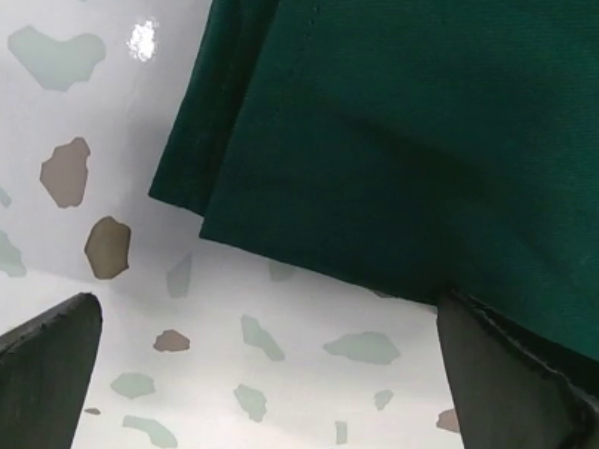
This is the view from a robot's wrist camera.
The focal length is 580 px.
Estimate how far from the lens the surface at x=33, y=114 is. 13.7 cm
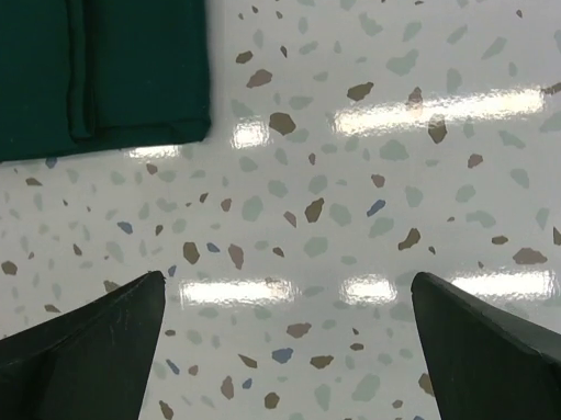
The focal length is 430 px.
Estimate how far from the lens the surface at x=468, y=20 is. 29.0 cm
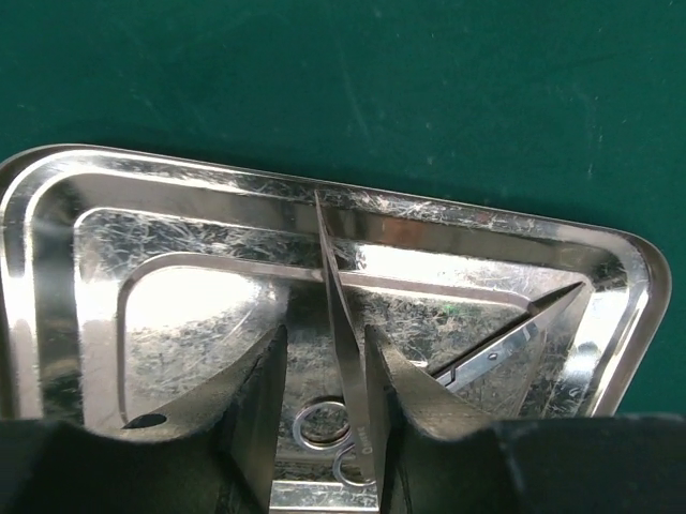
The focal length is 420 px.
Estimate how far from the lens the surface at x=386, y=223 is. 15.0 cm
